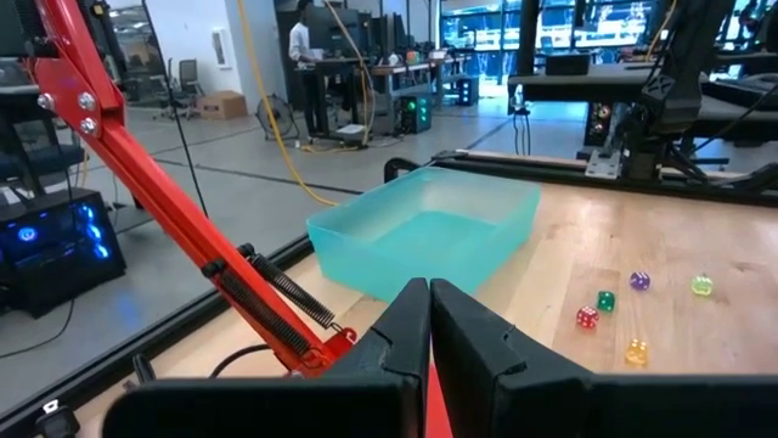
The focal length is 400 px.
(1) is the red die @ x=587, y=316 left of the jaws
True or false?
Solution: false
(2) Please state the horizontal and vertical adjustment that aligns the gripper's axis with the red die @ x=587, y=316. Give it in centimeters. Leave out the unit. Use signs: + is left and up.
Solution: (-16, -14)
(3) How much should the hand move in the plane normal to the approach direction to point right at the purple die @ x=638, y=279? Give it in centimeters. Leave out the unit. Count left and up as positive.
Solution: (-24, -14)
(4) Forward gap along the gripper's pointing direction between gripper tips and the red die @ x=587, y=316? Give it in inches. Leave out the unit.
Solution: 8
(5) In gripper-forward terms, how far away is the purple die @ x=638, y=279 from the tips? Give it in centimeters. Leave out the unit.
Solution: 26
